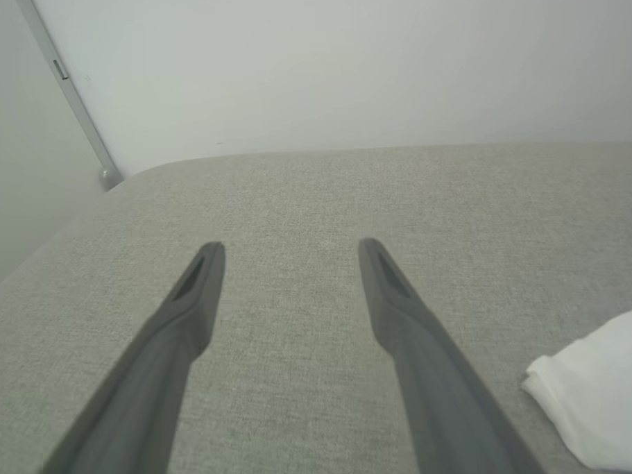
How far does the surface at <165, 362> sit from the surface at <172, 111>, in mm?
671

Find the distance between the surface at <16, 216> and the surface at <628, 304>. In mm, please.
774

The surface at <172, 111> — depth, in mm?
634

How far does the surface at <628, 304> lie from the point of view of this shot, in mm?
183

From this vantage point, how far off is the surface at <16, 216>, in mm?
549

